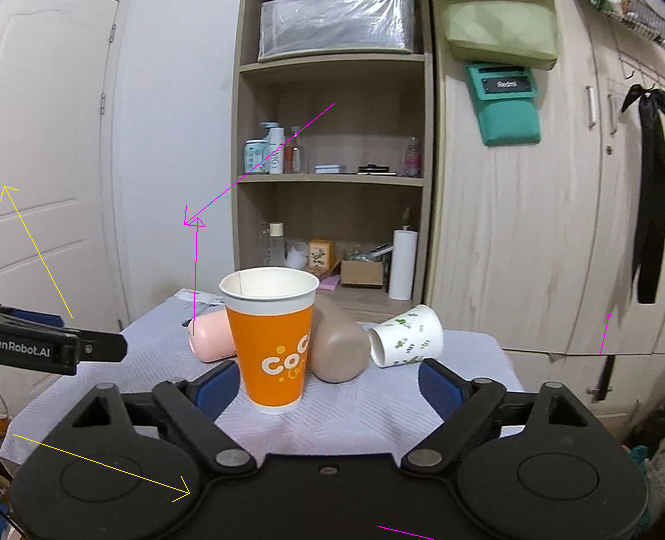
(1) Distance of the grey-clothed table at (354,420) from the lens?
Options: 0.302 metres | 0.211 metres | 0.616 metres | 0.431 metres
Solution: 0.302 metres
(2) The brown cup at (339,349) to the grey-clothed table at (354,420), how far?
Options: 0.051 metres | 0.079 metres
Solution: 0.079 metres
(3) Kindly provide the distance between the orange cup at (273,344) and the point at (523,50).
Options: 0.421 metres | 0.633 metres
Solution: 0.633 metres
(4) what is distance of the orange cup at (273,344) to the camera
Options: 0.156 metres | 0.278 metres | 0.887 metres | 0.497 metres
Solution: 0.278 metres
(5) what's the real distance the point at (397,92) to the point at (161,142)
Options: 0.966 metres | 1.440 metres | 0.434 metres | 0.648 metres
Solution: 0.966 metres
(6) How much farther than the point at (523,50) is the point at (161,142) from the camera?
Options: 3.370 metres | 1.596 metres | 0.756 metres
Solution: 0.756 metres
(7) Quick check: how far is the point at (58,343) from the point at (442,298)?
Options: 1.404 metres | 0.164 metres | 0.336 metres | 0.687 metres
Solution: 0.687 metres
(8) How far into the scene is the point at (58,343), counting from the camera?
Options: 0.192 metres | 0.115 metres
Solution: 0.115 metres
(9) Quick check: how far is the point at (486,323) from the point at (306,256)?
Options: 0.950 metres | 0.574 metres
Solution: 0.574 metres
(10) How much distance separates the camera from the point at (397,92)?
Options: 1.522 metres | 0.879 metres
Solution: 0.879 metres
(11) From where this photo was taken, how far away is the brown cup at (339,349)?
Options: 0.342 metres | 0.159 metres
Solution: 0.342 metres
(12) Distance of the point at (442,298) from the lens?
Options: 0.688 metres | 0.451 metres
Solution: 0.688 metres
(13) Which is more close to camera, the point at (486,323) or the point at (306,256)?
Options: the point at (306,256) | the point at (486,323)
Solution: the point at (486,323)
